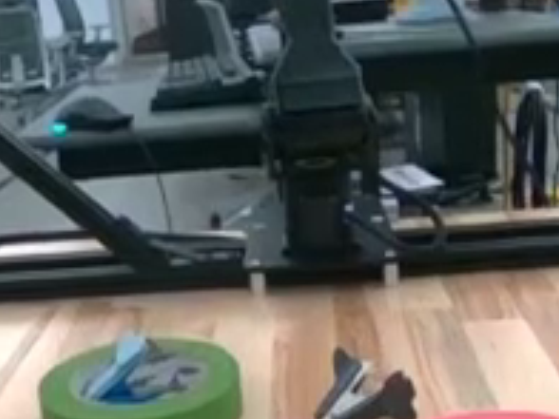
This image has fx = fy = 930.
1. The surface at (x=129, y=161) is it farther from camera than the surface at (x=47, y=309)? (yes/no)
yes
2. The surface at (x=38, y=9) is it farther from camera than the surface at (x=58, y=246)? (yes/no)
yes
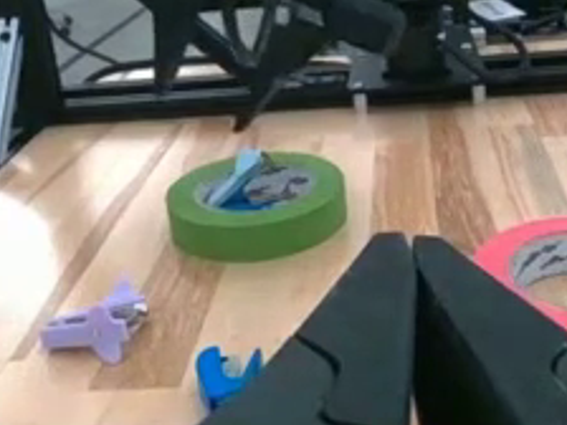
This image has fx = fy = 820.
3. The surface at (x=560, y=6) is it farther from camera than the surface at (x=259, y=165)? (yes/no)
yes
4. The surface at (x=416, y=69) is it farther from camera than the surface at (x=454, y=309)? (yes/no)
yes
